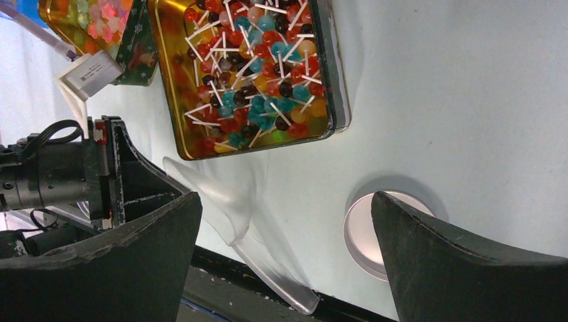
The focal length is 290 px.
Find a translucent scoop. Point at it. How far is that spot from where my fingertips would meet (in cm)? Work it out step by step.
Where the fingertips would meet: pixel (284, 196), depth ≈ 14.9 cm
Translucent scoop: pixel (243, 225), depth ≈ 34.5 cm
Forward = object depth − fingertip depth = 34.5 − 14.9 = 19.6 cm
Right of the fingertips ≈ -5.1 cm
Down from the fingertips ≈ 5.8 cm
Distance = √(forward² + right² + down²) = √(19.6² + (-5.1)² + 5.8²) = 21.1 cm
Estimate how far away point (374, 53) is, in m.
0.246
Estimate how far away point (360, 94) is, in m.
0.257
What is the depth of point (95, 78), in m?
0.243
